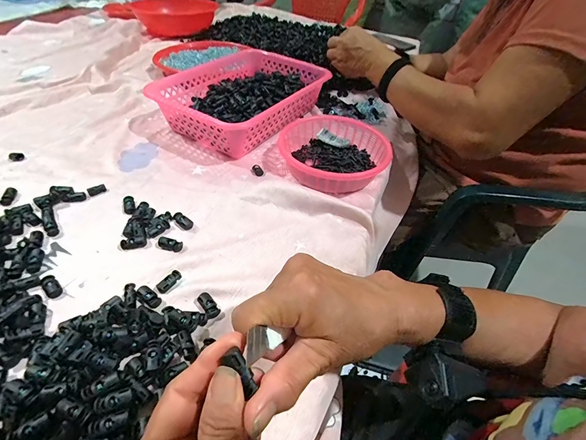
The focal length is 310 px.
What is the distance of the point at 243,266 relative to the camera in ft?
1.21

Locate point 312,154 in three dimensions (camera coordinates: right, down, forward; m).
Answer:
(0.033, -0.109, 0.524)

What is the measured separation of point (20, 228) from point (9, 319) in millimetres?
134

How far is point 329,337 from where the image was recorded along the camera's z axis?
7.73 inches

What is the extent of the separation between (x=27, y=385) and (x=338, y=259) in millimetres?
313

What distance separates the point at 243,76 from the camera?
2.169 feet

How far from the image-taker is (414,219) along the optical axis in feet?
1.92

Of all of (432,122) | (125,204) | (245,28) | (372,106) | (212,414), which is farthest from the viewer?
(245,28)

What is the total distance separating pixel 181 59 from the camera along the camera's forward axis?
28.89 inches

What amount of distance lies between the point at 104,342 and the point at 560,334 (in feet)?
1.31

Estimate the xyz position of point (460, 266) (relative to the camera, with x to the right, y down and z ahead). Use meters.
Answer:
(0.367, 0.102, 0.687)

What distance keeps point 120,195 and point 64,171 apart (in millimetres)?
106

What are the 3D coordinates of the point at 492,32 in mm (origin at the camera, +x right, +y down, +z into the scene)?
(368, -346, 580)

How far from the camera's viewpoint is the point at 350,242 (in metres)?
0.41

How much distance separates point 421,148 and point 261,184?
359 millimetres

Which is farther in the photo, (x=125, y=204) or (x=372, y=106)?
(x=372, y=106)

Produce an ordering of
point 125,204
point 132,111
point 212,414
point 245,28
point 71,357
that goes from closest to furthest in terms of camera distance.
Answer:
point 212,414, point 71,357, point 125,204, point 132,111, point 245,28

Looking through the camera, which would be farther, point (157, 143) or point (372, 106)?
point (372, 106)

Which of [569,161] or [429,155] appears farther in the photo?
[429,155]

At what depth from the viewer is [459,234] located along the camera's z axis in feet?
1.91

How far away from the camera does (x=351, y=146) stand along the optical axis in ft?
1.74

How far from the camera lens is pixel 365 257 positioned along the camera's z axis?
15.45 inches

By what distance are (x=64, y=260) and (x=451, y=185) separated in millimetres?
598
